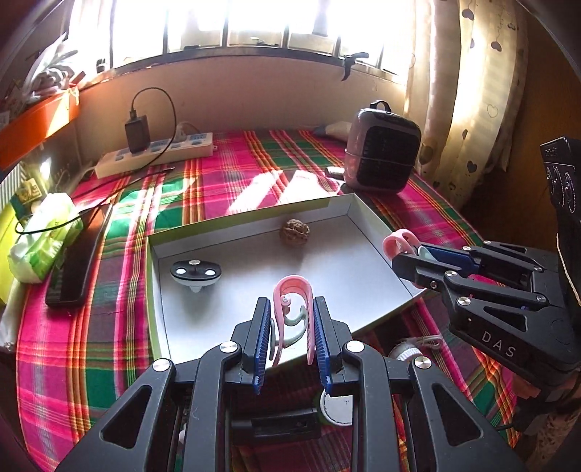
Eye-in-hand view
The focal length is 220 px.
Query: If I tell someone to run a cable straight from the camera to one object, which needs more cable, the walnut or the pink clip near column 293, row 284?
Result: the walnut
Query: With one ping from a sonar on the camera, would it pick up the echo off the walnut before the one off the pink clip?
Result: no
